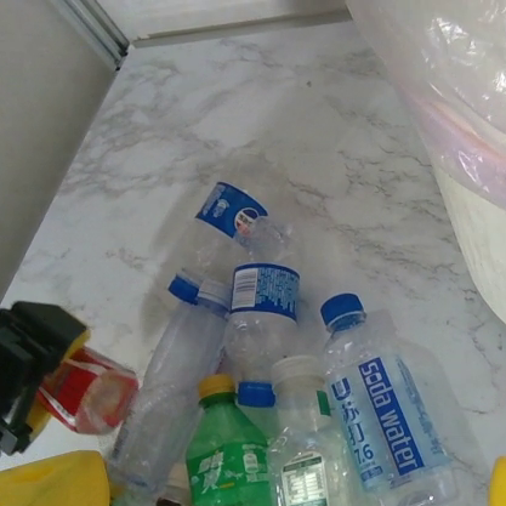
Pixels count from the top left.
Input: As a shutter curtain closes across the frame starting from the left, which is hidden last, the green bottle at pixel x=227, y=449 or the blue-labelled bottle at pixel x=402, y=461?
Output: The blue-labelled bottle
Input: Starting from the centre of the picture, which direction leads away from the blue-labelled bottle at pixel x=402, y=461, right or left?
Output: Left
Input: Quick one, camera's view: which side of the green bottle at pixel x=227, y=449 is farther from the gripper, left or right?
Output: Left
